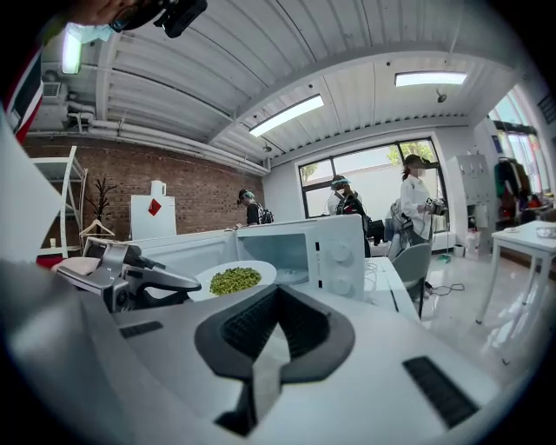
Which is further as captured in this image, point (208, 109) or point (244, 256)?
point (208, 109)

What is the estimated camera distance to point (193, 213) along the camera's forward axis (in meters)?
2.08

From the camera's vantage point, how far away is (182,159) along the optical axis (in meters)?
1.95

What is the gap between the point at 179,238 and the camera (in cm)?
29.5

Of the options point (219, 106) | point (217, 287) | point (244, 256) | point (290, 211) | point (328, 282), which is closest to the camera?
point (217, 287)

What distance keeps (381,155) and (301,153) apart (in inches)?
71.43

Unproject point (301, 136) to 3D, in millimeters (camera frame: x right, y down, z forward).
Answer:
(489, -1765, 2522)

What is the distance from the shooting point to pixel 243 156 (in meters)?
2.96

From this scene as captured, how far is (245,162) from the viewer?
9.012 feet

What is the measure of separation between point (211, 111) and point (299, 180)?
237.6cm

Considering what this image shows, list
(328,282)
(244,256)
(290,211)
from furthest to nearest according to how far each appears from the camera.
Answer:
1. (290,211)
2. (244,256)
3. (328,282)

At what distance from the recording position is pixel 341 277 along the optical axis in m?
0.24

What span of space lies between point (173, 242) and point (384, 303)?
567 millimetres

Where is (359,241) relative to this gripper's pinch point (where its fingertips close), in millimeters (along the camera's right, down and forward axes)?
(159, -12, 115)

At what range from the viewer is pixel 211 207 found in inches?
94.39

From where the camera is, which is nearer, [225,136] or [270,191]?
[225,136]

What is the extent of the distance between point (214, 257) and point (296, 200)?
296.6cm

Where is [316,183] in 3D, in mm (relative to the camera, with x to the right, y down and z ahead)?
(941, -867, 3083)

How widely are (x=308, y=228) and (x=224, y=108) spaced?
225.5 centimetres

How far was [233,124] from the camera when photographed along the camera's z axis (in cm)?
170.9

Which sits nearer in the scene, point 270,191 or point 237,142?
point 237,142

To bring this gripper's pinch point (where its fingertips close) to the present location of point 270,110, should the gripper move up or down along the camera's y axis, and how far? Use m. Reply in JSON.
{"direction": "up", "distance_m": 1.777}

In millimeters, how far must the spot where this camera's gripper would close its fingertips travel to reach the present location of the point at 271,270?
120

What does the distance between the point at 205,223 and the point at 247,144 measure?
186.3 centimetres

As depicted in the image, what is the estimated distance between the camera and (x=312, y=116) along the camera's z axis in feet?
6.24

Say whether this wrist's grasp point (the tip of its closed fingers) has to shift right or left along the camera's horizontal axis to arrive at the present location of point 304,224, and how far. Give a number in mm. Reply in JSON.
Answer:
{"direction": "right", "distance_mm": 72}

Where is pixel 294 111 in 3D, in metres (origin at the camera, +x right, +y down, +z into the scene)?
(0.205, -1.391, 1.411)
